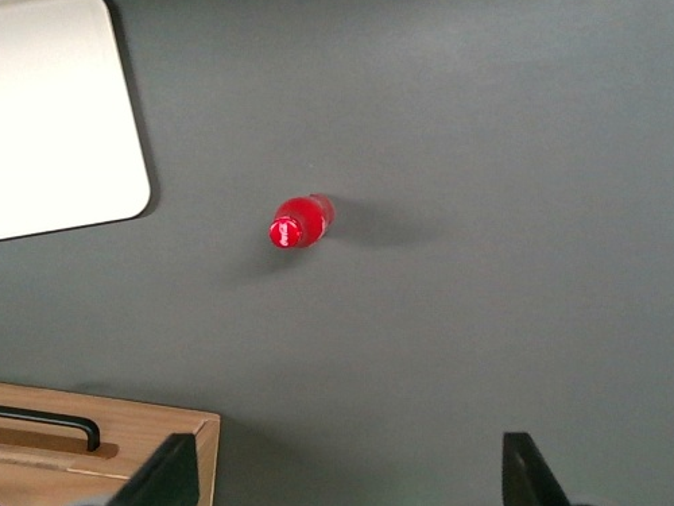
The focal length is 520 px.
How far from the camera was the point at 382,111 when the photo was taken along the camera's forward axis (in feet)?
2.017

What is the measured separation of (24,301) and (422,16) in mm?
600

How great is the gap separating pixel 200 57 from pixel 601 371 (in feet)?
2.076

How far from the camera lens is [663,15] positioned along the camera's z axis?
575 mm

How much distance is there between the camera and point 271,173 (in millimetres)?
635

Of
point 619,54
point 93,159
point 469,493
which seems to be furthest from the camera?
point 469,493

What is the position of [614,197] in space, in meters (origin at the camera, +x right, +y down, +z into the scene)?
(0.340, -0.068, 0.612)

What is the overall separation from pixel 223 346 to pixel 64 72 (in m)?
0.374

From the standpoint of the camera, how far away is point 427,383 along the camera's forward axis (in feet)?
2.187

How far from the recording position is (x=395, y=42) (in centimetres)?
60.1

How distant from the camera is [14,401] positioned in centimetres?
65.7

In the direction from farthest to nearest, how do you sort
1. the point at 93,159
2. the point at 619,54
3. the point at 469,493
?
the point at 469,493 > the point at 93,159 > the point at 619,54

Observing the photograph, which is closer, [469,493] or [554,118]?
[554,118]

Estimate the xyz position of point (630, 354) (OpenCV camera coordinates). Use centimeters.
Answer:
(38.1, 13.2, 64.3)

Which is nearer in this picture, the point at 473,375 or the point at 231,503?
the point at 473,375

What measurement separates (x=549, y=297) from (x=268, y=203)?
36.9 cm

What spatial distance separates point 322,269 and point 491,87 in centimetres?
29.7

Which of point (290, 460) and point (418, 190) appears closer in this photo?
point (418, 190)

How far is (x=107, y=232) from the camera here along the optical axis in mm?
660

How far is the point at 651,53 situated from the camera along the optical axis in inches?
22.95

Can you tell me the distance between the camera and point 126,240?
2.167 ft

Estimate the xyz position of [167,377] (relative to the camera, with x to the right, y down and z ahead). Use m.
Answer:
(-0.218, 0.161, 0.687)

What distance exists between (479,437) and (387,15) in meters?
0.541
